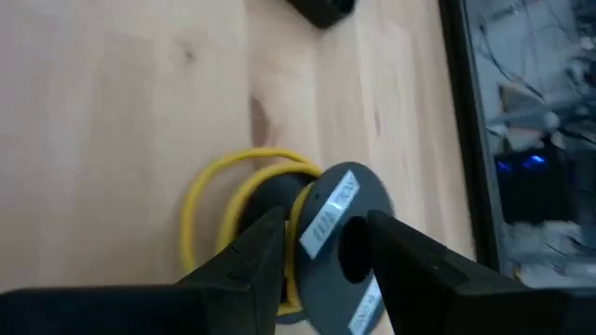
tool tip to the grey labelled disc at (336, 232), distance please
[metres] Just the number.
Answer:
0.005
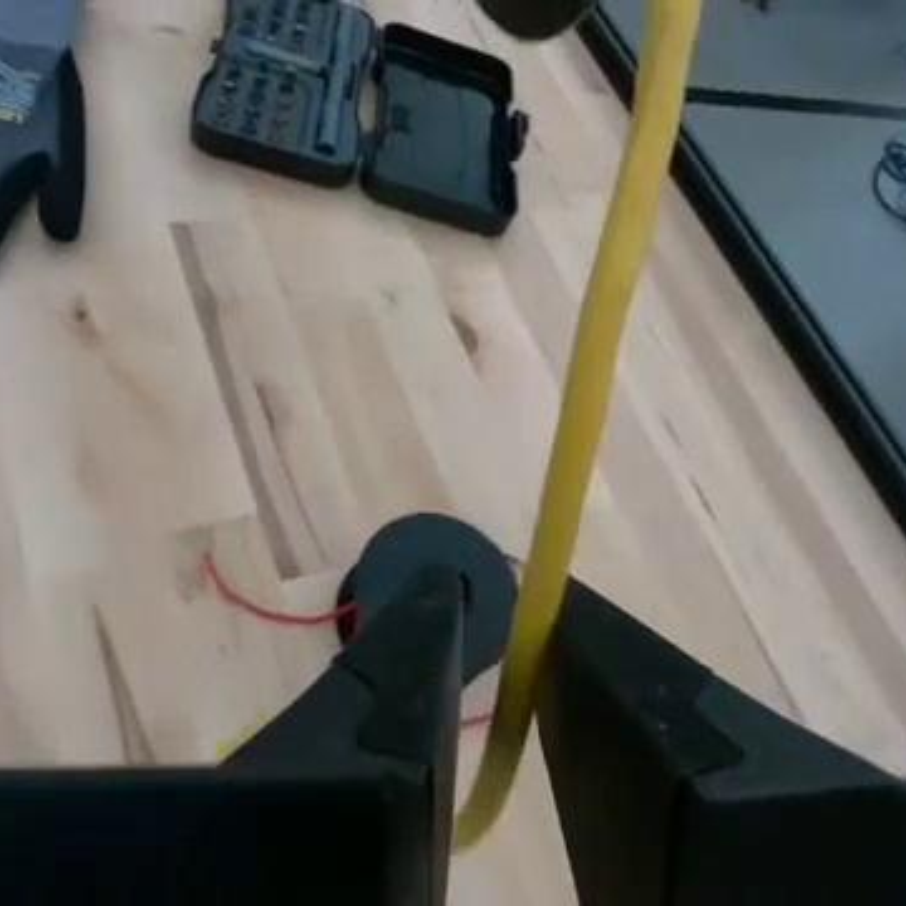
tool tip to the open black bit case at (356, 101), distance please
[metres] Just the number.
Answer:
0.431
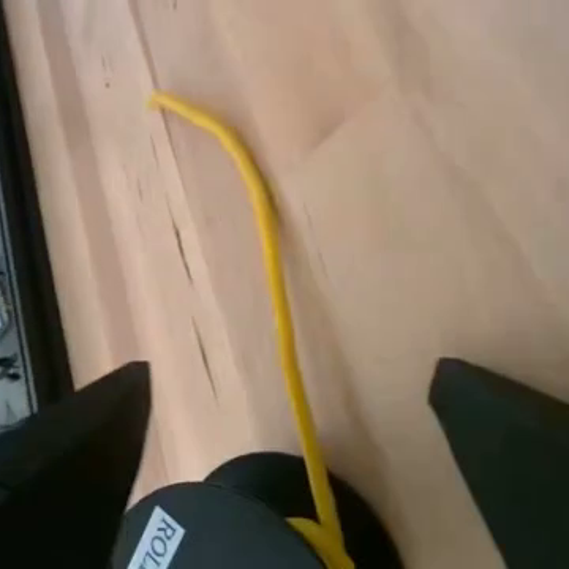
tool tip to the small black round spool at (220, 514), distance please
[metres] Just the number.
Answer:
0.033
